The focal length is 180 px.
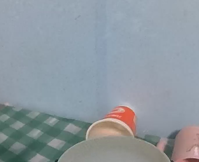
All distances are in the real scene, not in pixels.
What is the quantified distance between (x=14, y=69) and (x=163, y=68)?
0.383 m

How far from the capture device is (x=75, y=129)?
396 mm

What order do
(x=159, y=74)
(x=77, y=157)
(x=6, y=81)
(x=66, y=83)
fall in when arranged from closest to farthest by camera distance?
(x=77, y=157)
(x=159, y=74)
(x=66, y=83)
(x=6, y=81)

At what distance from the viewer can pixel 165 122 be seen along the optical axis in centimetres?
35.1

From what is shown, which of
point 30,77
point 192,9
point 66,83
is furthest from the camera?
point 30,77

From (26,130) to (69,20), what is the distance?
265 millimetres

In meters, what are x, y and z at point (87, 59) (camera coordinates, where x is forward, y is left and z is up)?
(0.373, 0.025, 0.045)

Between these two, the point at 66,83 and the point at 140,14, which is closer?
the point at 140,14

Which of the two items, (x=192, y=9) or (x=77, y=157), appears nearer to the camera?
(x=77, y=157)

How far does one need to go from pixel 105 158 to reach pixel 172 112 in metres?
0.287

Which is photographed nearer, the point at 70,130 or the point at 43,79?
the point at 70,130

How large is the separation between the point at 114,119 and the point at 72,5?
24.0cm

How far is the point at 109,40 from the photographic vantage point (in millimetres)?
342

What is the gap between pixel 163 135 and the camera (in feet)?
1.189

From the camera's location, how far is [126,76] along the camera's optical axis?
1.159 ft

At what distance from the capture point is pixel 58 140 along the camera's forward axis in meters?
0.358

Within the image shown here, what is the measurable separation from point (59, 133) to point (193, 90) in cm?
29.3

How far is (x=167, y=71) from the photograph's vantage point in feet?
1.043

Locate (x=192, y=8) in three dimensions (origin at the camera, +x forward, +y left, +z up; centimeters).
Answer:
(26.2, -15.3, 13.1)

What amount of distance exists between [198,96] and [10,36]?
1.531 ft

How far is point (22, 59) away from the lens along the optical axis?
1.448ft

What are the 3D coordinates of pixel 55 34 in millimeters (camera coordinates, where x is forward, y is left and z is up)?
(381, 96, 103)

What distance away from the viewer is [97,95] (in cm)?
39.3
